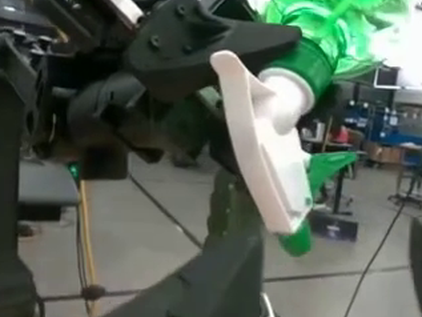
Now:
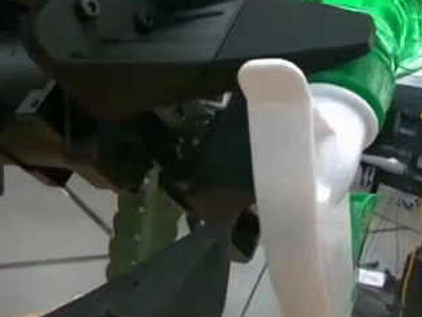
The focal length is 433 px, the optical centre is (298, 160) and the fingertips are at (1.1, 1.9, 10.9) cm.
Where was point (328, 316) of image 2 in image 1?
[279, 205]
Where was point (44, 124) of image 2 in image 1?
[141, 113]
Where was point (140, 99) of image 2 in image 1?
[183, 89]
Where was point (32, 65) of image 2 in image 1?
[136, 82]
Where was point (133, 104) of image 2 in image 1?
[180, 92]
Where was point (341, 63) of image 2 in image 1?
[285, 56]
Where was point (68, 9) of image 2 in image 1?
[145, 43]
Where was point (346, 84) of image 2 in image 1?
[289, 68]
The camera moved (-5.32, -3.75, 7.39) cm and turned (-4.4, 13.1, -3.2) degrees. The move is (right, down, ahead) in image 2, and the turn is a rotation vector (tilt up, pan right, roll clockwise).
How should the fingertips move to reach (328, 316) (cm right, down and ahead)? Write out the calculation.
In image 1: (279, 205)
Lens distortion: small
Corrected for the turn = (279, 205) rotated by (4.4, -13.1, 3.2) degrees = (176, 169)
Shift in x = 176 - 328 = -152 px
Pixels from centre = 176 - 298 = -122 px
Depth = (focal length × move right - pixels from centre × move ahead) / shift = (433 × (-5.32) - (-122) × 7.39) / (-152) = (-2303.56 - (-901.58)) / (-152) = -1401.98 / (-152) = 9.2 cm
Right of the camera = (x - centre x) × depth / focal length = (328 - 298) × 9.2 / 433 = 0.6 cm
Down from the camera = (y - centre y) × depth / focal length = (316 - 160) × 9.2 / 433 = 3.3 cm
From the fingertips = (right, down, depth) - fingertips = (0.6, 3.3, 9.2) - (1.1, 1.9, 10.9) = (-0.5, 1.4, -1.7) cm
Would the fingertips close on that exact spot? yes
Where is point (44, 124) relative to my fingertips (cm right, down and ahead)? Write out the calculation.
In image 1: (141, 113)
Lens distortion: small
Corrected for the turn = (141, 113) rotated by (4.4, -13.1, 3.2) degrees = (18, 58)
Shift in y = 58 - 124 = -66 px
Pixels from centre = 58 - 160 = -102 px
Depth = (focal length × move down - pixels from centre × move ahead) / shift = (433 × (-3.75) - (-102) × 7.39) / (-66) = (-1623.75 - (-753.78)) / (-66) = -869.97 / (-66) = 13.2 cm
Right of the camera = (x - centre x) × depth / focal length = (44 - 298) × 13.2 / 433 = -7.7 cm
Down from the camera = (y - centre y) × depth / focal length = (124 - 160) × 13.2 / 433 = -1.1 cm
From the fingertips = (right, down, depth) - fingertips = (-7.7, -1.1, 13.2) - (1.1, 1.9, 10.9) = (-8.8, -3.0, 2.3) cm
Would the fingertips close on that exact spot? no
